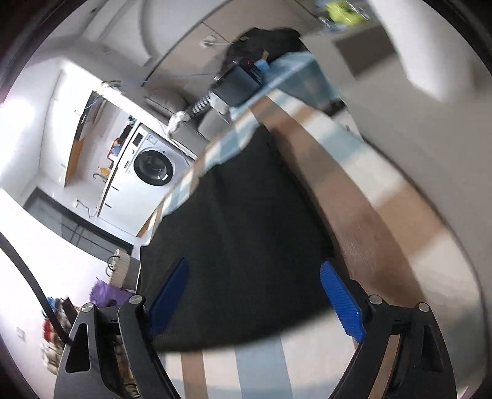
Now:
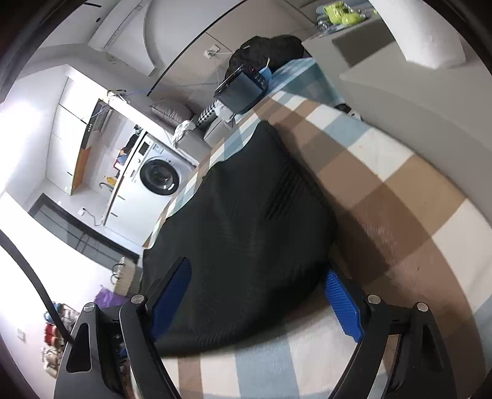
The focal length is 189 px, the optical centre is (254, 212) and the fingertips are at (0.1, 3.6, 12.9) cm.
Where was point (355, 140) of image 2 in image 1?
[350, 158]
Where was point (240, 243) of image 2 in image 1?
[237, 247]
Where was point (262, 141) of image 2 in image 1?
[259, 148]
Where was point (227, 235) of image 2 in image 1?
[222, 237]
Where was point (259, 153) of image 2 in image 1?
[255, 159]
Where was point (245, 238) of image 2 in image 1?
[242, 243]
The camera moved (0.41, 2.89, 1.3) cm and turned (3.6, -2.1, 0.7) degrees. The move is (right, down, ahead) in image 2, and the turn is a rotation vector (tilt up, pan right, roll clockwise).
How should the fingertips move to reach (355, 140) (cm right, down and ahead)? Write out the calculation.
In image 1: (350, 158)
Lens distortion: too large to triangulate
Depth ≈ 18.4 cm
Right of the camera ≈ 11.7 cm
Down from the camera ≈ -8.3 cm
Offset = (right, down, depth) − fingertips = (11.7, -8.3, 18.4) − (0.1, 3.6, 12.9) = (11.6, -11.9, 5.5) cm
If I closed now, would that point be between the fingertips? no
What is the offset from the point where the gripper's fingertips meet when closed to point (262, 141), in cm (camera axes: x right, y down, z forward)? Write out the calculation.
In image 1: (259, 148)
Lens distortion: small
With the camera's turn undone = (259, 148) rotated by (-3.6, 2.1, -0.7) degrees = (265, 161)
Disparity in y = 161 − 141 = 20 px
Pixels from centre = 161 − 212 = -51 px
Depth = (focal length × move down − pixels from centre × move ahead) ÷ disparity = (189 × 2.89 − (-51) × 1.3) ÷ 20 = (546.21 − (-66.3)) ÷ 20 = 612.51 ÷ 20 = 30.6 cm
Right of the camera ≈ 1.4 cm
Down from the camera ≈ -12.1 cm
Offset = (right, down, depth) − fingertips = (1.4, -12.1, 30.6) − (0.1, 3.6, 12.9) = (1.3, -15.7, 17.7) cm
If I closed now, would that point be between the fingertips? no
